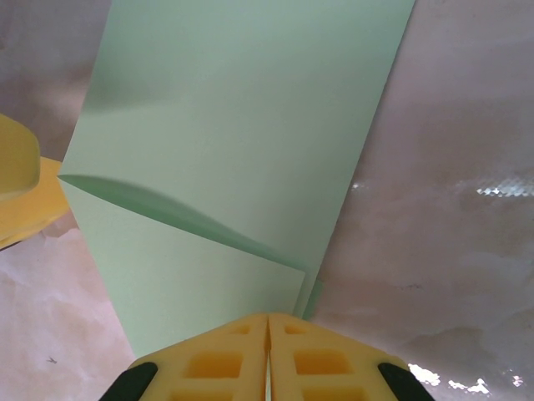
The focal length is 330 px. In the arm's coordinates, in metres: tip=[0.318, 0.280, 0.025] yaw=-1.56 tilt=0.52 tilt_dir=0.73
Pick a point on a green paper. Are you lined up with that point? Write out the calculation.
Green paper: at (230, 108)
Going straight down, the gripper lands at: (279, 316)
Offset right in the image: about -0.017 m
Offset up in the image: about 0.065 m
Image right, in the arm's axes = (cos(yaw), sin(yaw)) = (cos(-1.56), sin(-1.56)) = (0.011, -1.000)
Image up, in the arm's axes = (-sin(yaw), cos(yaw)) = (1.000, 0.011)
Move = offset right * image right + offset up * image up = -0.017 * (0.011, -1.000) + 0.065 * (1.000, 0.011) = (0.065, 0.018) m
Target = tip + move = (0.318, 0.280) + (0.065, 0.018) = (0.383, 0.298) m
Length of the move = sqrt(0.065^2 + 0.018^2) = 0.067 m
Lined up (within 0.02 m)? 0.067 >= 0.02, so no
